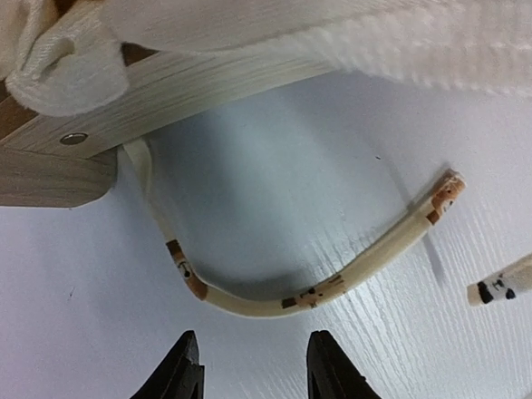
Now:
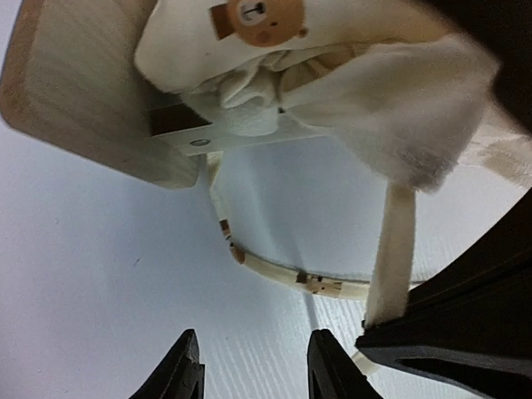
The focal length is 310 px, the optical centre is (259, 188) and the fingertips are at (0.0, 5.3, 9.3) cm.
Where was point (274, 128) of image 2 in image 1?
[122, 86]
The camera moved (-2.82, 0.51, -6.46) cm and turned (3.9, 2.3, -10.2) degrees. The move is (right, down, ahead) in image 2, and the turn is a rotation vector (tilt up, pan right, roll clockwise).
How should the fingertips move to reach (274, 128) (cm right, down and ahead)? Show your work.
Match in image 1: (122, 86)
Lens distortion: significant, but it mostly cancels in the depth
Without the rotation = (122, 86) rotated by (-3.9, -2.3, 10.2) degrees = (129, 84)
Disparity in x = 129 - 274 = -145 px
Pixels from centre = 129 - 259 = -130 px
Depth = (focal length · move right - pixels from centre · move ahead) / disparity = (310 · (-2.82) - (-130) · (-6.46)) / (-145) = (-874.2 - 839.8) / (-145) = -1714 / (-145) = 11.8 cm
Right of the camera = (x - centre x) · depth / focal length = (274 - 259) · 11.8 / 310 = 0.6 cm
Down from the camera = (y - centre y) · depth / focal length = (128 - 188) · 11.8 / 310 = -2.3 cm
Offset = (right, down, depth) - fingertips = (0.6, -2.3, 11.8) - (0.0, 5.3, 9.3) = (0.6, -7.6, 2.5) cm
Between the fingers? no
